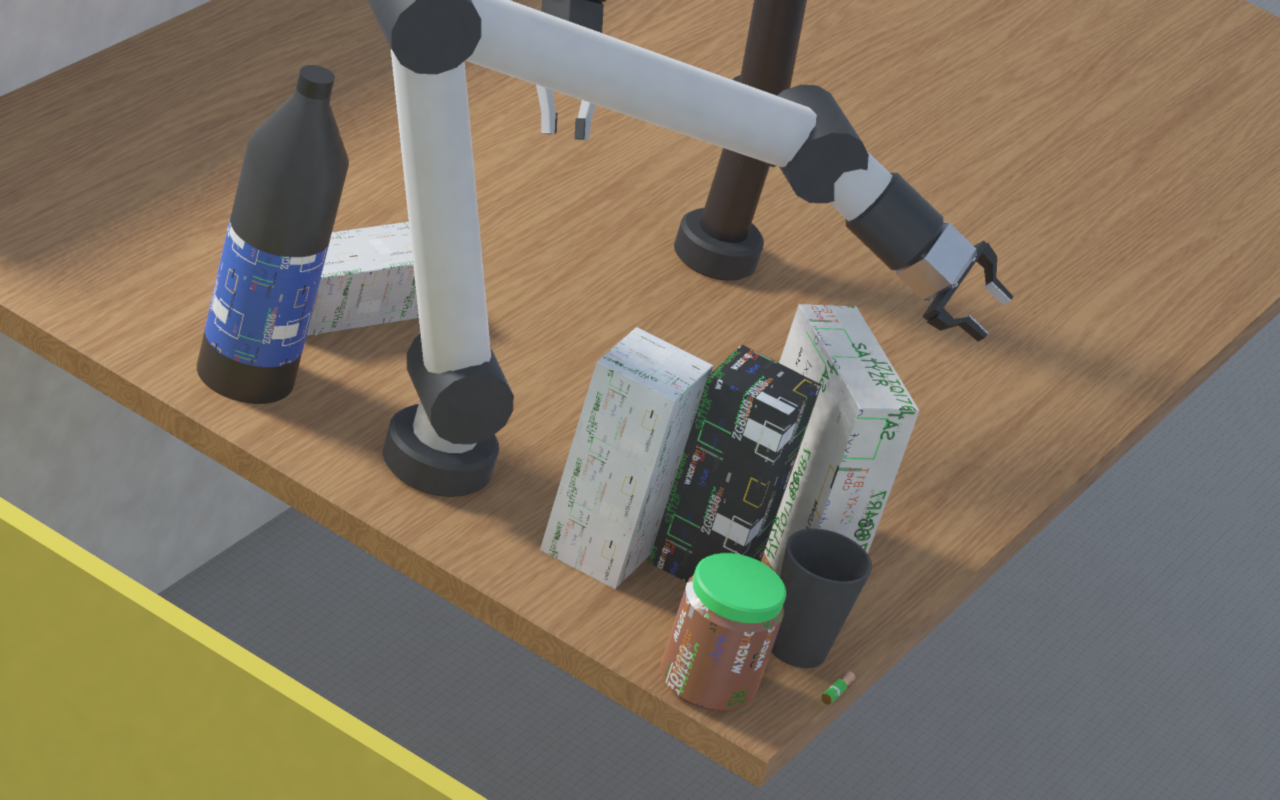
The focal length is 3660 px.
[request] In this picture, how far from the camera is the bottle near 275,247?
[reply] 10.2 ft
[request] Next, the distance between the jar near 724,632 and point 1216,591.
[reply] 7.1 ft
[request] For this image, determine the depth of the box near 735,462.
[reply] 10.1 ft
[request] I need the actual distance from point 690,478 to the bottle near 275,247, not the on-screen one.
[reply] 1.3 ft
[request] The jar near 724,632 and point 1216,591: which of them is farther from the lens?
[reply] Point 1216,591
